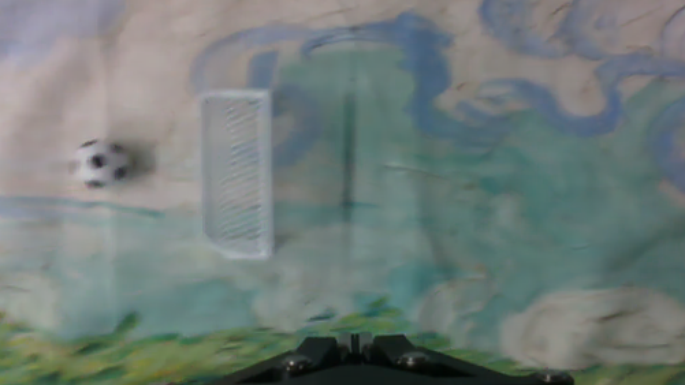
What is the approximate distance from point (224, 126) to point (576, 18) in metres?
0.269

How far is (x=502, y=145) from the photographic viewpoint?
1.486 feet

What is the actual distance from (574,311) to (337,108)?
0.236m

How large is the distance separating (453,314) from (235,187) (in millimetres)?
188

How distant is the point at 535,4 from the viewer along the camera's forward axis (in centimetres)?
44.3

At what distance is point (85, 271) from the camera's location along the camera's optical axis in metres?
0.467

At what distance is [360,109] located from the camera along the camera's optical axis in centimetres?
45.2

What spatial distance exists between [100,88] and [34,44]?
0.179ft

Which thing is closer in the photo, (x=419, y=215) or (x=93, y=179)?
(x=93, y=179)

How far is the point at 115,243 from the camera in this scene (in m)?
0.465

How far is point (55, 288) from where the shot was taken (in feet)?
1.537

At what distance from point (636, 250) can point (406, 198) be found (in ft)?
0.582

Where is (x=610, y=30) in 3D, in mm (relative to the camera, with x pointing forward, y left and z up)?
(444, -196, 119)

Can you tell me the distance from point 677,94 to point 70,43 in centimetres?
44.4

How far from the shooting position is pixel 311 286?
1.528 ft

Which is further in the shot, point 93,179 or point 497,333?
point 497,333

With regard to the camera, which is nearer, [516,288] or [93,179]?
[93,179]

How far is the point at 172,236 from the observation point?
0.464m

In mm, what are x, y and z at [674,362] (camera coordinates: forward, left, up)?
(468, -253, -130)

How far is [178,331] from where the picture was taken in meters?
0.471

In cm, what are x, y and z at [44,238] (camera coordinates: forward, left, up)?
(46.5, 21.8, -3.3)
